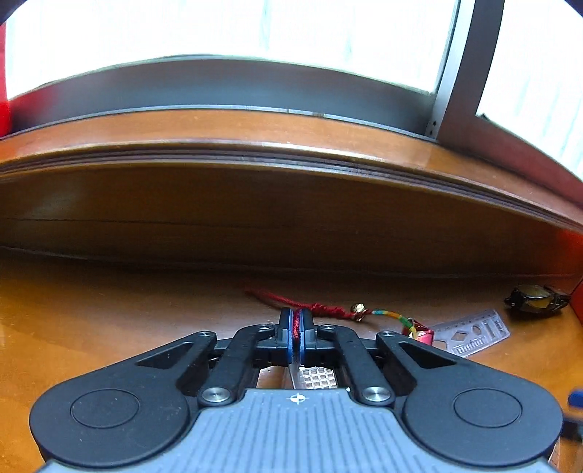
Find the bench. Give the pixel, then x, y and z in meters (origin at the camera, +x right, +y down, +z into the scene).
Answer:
(109,328), at (-0.136, 0.057, 0.157)

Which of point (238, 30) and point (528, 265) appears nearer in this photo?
point (238, 30)

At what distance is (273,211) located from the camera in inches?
8.32

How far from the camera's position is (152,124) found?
195 millimetres

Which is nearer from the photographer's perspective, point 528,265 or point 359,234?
point 359,234

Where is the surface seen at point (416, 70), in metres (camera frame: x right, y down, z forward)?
(0.157, -0.237, 0.283)

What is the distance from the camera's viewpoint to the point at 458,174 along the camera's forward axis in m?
0.216

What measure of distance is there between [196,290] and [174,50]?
0.300m

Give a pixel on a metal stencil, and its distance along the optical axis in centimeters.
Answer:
(473, 337), 19.7 centimeters

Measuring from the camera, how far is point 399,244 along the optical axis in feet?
0.798

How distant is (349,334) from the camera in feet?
0.328

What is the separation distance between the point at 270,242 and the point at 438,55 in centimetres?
29.7

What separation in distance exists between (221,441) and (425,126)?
35.5cm

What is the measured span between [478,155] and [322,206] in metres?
0.258

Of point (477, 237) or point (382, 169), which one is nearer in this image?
point (382, 169)

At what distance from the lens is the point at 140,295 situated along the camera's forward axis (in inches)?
7.22

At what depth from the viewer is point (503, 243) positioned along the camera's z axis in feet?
0.834

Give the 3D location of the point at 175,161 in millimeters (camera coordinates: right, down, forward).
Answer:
(-80, -57, 160)

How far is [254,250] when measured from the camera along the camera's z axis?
23.5 centimetres

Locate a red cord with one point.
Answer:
(291, 301)
